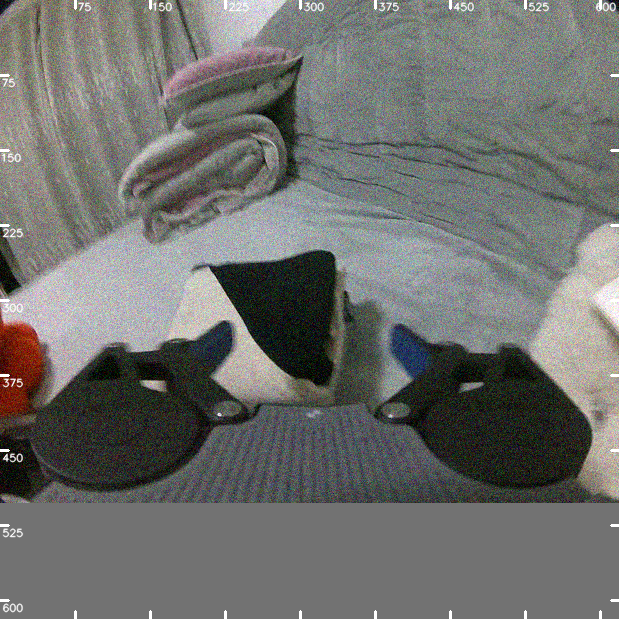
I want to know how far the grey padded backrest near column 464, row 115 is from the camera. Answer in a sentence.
I'd say 14.2 inches.
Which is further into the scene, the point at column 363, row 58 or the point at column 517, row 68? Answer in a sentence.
It would be the point at column 363, row 58.
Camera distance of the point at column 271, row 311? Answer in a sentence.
The point at column 271, row 311 sits about 8.8 inches away.
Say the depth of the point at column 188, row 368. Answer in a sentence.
Its depth is about 2.8 inches.
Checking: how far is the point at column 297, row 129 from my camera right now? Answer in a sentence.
The point at column 297, row 129 sits about 32.7 inches away.
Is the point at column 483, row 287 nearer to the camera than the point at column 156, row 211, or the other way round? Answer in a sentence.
Pretty sure it's the point at column 483, row 287.
